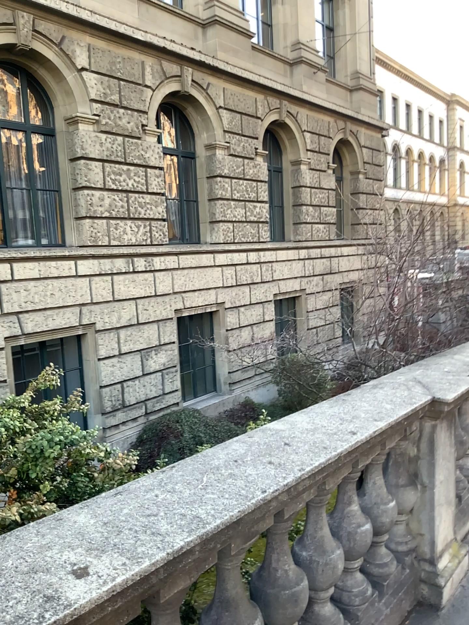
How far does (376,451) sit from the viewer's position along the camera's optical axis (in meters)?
2.20

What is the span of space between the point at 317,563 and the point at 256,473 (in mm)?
700

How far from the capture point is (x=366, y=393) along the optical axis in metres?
2.34

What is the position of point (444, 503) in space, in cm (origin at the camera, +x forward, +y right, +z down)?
(254, 104, 97)

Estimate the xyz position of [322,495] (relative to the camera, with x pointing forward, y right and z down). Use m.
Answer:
(1.88, 0.32, 0.69)

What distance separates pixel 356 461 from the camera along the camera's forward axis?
2.09m

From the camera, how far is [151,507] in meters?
1.21

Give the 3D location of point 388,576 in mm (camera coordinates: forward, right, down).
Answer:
(2311, 693, 1211)

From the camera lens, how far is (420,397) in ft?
6.85

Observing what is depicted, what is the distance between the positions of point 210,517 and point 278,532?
589 millimetres

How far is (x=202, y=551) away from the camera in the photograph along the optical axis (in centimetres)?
131

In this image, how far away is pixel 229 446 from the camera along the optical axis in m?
1.61

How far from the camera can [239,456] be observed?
5.04 feet

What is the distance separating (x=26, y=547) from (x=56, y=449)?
0.93 m

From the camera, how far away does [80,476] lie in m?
2.05
